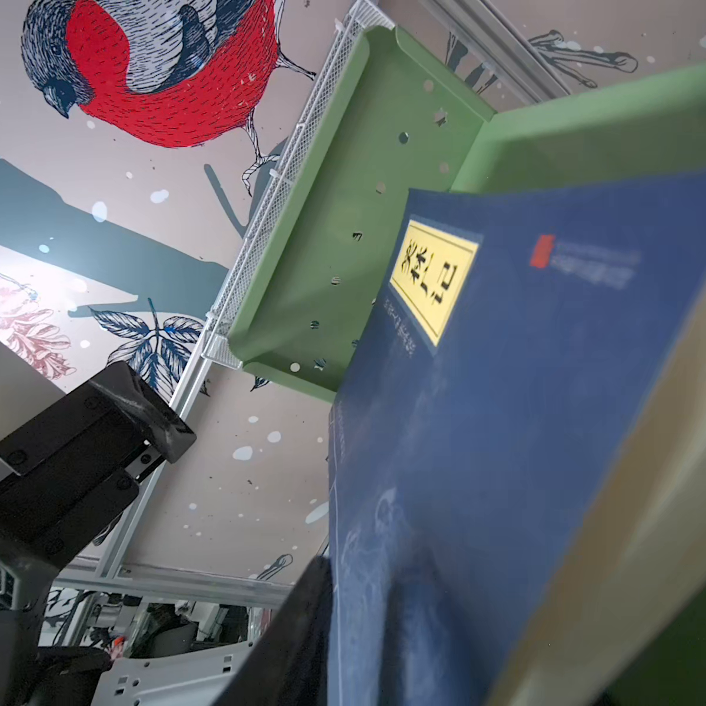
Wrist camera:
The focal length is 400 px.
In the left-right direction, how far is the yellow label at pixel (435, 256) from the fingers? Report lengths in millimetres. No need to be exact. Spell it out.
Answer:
Twelve millimetres right.
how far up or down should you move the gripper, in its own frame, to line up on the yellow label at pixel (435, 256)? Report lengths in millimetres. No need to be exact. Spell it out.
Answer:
Forty-five millimetres up.
